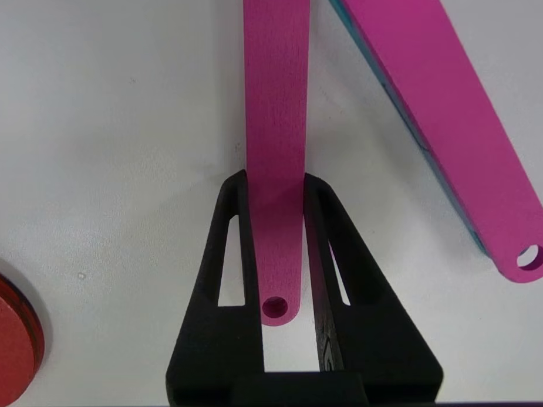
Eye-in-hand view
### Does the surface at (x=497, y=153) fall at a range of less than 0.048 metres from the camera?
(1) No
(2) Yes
1

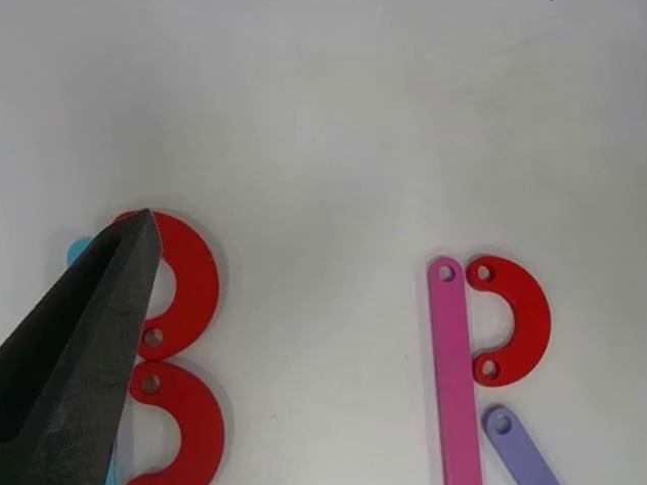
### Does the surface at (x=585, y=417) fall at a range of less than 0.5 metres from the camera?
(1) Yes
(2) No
1

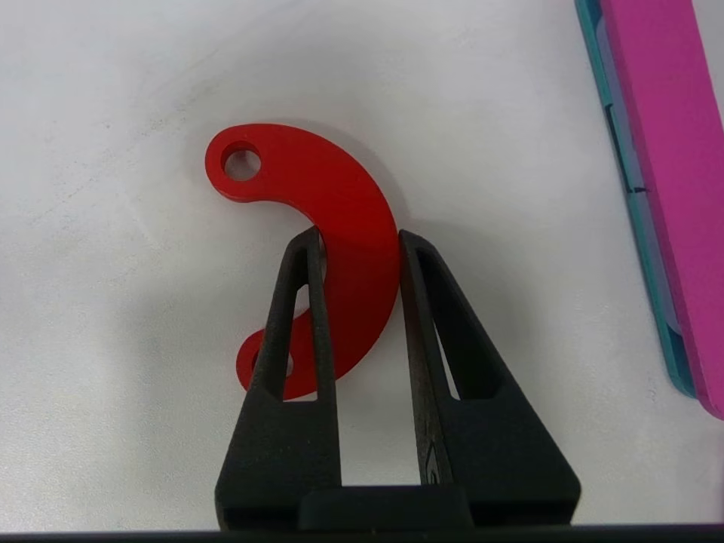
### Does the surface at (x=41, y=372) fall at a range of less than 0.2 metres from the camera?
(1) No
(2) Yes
2

